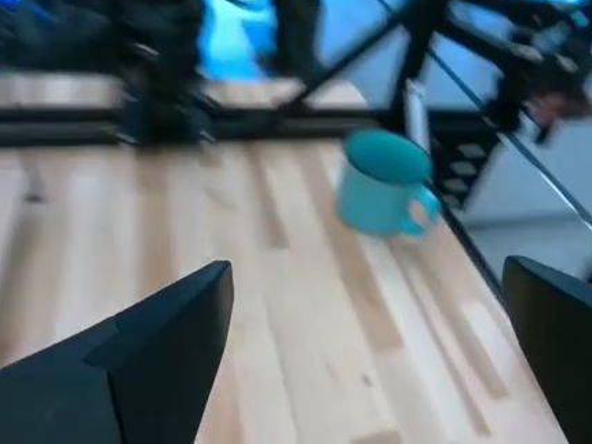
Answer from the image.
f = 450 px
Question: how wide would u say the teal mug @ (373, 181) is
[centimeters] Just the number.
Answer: 10.4

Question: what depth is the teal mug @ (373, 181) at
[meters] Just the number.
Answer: 0.519

